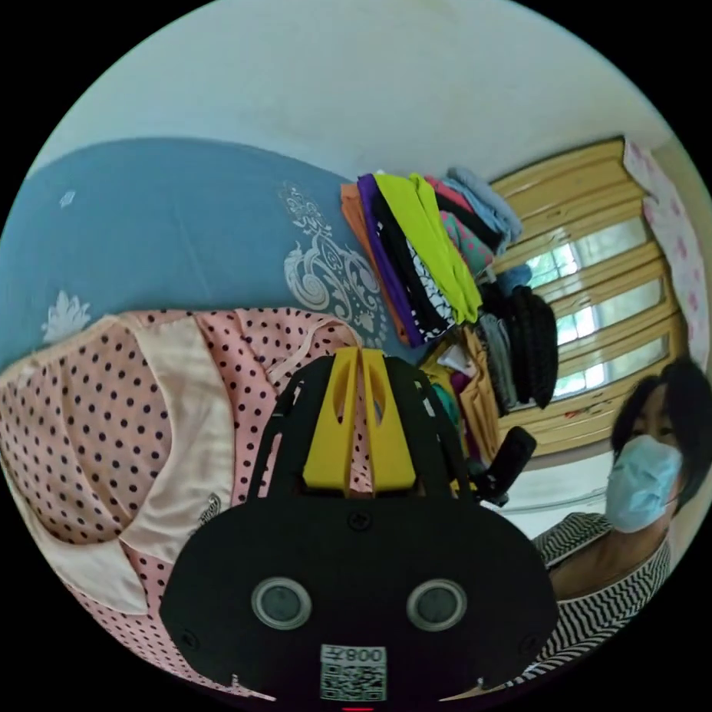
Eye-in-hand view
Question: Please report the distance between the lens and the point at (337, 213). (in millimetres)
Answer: ~524 mm

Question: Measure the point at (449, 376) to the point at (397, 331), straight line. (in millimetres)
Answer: ~188 mm

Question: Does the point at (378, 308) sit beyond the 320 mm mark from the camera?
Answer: Yes

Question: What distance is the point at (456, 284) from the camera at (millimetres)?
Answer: ~461 mm

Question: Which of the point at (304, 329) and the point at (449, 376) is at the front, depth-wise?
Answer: The point at (304, 329)

